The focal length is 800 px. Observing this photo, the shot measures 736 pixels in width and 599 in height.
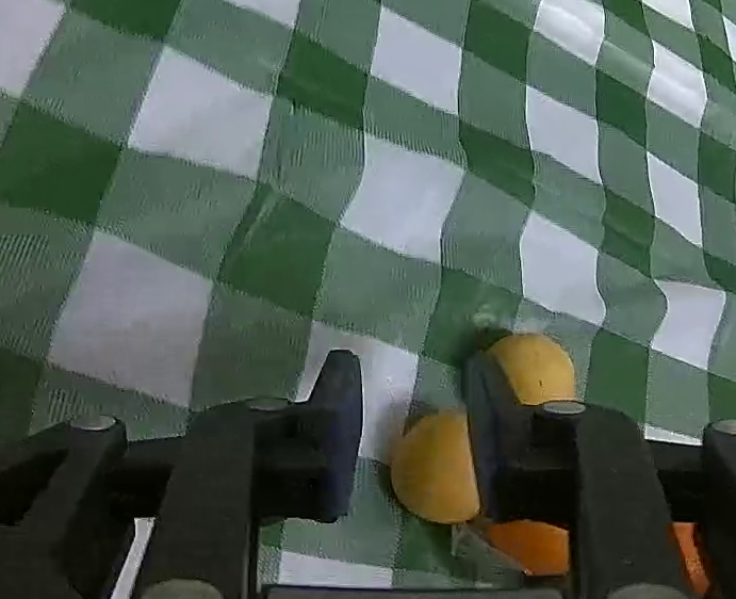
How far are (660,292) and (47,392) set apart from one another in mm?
203

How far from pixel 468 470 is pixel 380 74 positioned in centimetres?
12.2

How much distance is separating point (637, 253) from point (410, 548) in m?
0.137

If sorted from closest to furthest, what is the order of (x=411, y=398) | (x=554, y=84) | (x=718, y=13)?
(x=411, y=398)
(x=554, y=84)
(x=718, y=13)

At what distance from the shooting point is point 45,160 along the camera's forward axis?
16.8cm

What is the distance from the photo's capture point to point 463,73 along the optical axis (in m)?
0.257

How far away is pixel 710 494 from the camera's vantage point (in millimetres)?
92

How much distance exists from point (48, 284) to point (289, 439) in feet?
0.267

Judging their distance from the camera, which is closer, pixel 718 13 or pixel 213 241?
pixel 213 241

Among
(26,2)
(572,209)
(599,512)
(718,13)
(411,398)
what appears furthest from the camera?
(718,13)

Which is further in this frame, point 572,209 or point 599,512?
point 572,209

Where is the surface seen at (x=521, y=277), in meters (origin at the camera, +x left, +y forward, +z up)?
(-0.046, 0.235, 0.006)

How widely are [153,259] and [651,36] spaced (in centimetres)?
24.5

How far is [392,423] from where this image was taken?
20.2 cm

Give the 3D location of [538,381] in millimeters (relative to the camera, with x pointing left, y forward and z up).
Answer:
(-45, 206, -22)

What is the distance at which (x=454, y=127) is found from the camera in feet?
0.795

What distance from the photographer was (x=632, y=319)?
25.5 centimetres

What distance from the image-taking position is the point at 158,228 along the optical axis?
0.586 feet

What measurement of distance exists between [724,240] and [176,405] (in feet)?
0.780

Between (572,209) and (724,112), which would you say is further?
(724,112)

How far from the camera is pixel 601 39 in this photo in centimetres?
29.7

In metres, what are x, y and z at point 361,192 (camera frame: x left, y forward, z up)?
(0.002, 0.211, 0.029)

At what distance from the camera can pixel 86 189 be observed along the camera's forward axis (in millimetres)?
171
